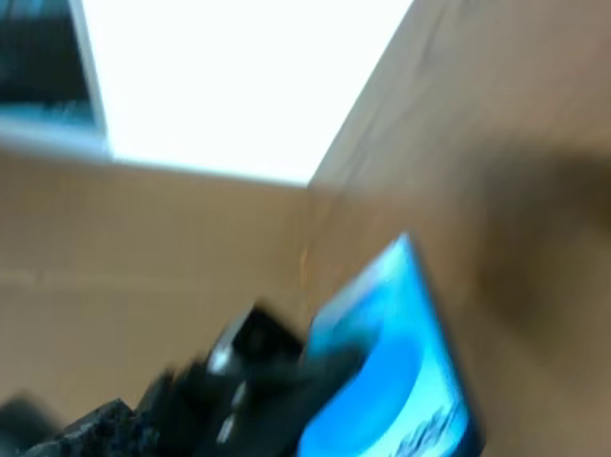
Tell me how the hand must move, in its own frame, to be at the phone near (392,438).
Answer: right: 0.4 cm, down: 5.0 cm, forward: 4.9 cm
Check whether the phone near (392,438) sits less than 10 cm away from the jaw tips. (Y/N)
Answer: Y
